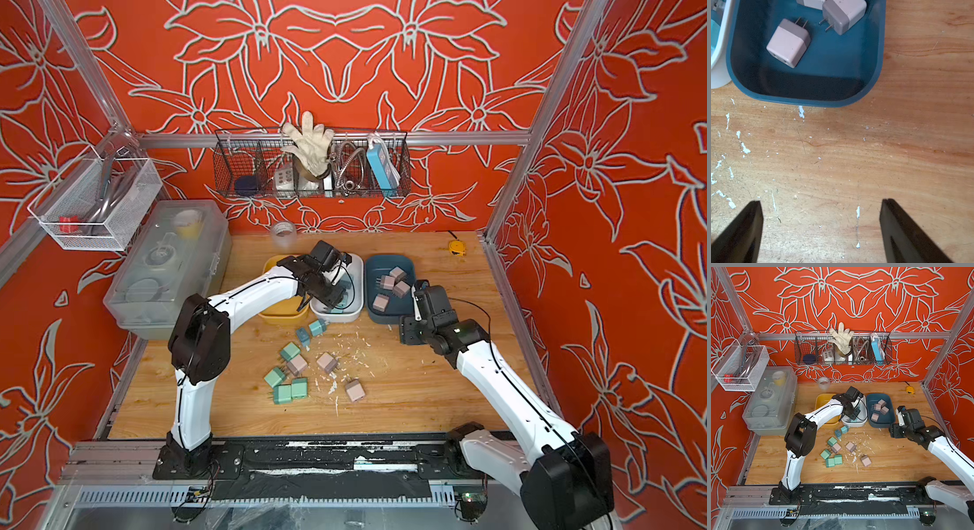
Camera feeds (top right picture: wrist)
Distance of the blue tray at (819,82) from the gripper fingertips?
0.171m

